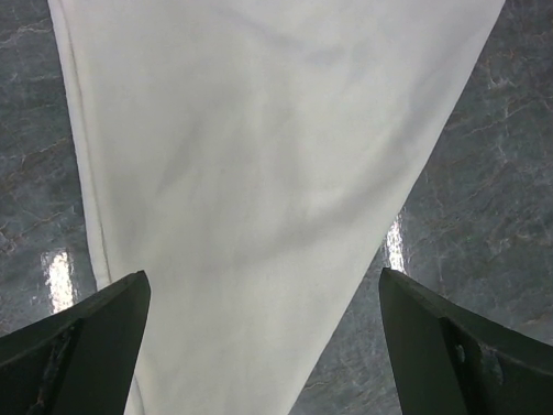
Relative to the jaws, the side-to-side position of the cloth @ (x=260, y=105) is 0.4 centimeters to the left.
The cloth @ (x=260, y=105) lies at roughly 33.1 centimeters from the camera.
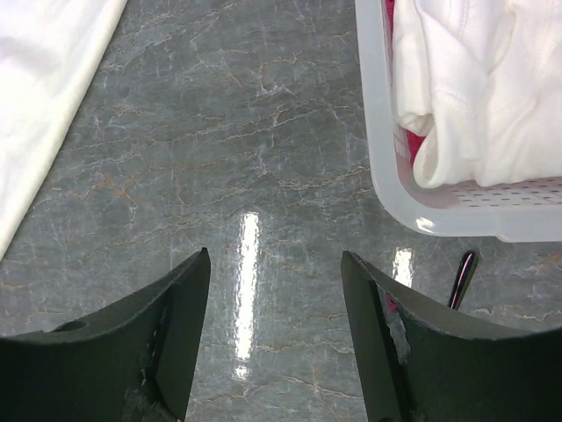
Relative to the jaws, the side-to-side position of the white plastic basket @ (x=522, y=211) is 12.7 centimeters to the right.
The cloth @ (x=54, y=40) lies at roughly 37.0 centimeters from the camera.
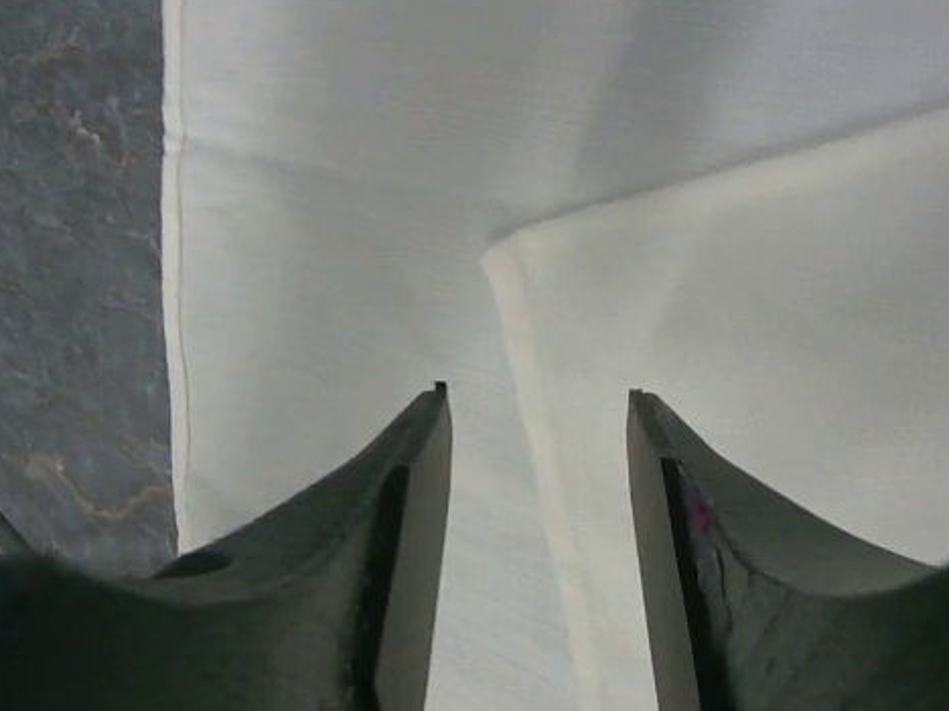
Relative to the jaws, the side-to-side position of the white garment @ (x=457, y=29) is 2.3 centimeters to the left.
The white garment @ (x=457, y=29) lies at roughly 21.8 centimeters from the camera.
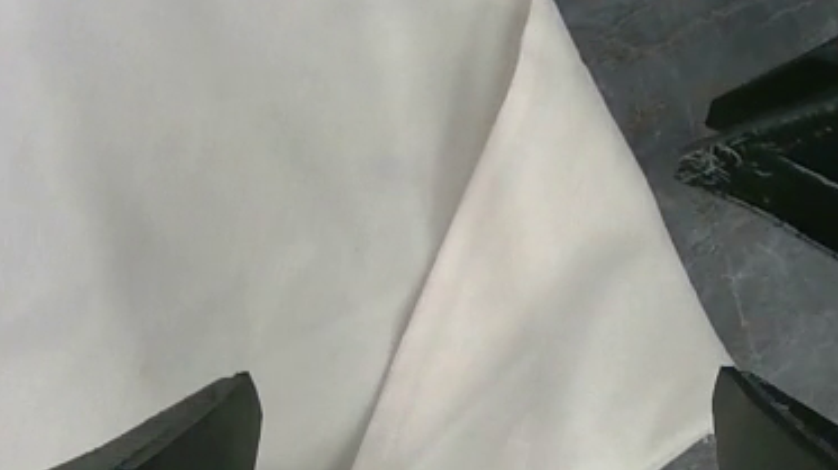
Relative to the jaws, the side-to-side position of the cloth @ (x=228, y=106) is 9.1 centimeters to the left.
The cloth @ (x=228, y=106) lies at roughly 30.9 centimeters from the camera.
